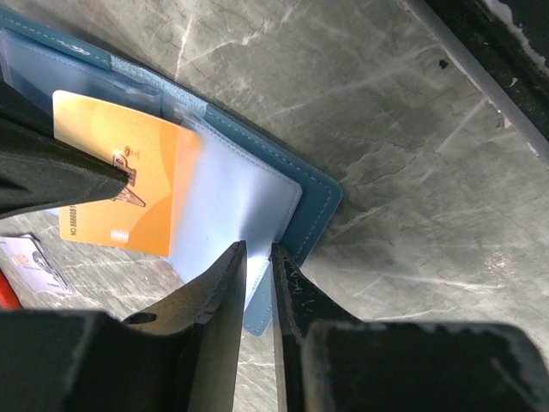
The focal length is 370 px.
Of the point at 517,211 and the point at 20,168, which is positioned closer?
the point at 517,211

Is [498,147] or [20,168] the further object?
[20,168]

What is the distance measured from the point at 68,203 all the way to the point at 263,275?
0.288ft

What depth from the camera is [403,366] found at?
0.102 ft

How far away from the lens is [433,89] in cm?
9.5

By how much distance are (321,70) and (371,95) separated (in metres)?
0.016

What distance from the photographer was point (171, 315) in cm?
7.6

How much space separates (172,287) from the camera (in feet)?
0.723

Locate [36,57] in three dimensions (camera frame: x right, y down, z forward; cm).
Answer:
(-9.2, -5.7, 14.2)

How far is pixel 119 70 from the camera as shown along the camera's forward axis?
0.468 feet

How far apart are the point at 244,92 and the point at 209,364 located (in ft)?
0.293

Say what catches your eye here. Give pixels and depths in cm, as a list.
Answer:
- marbled table (443, 172): 10.4 cm
- orange-gold card (152, 170): 15.4 cm
- card holder (308, 202): 13.2 cm

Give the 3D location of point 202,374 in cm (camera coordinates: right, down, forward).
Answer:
(-1.2, 2.8, 6.1)

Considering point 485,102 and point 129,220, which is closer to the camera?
point 485,102

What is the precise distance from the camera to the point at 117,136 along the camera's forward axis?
143mm

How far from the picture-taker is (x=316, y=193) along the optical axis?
12.8cm

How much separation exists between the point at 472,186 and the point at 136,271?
0.200m

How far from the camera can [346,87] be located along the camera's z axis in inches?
4.20
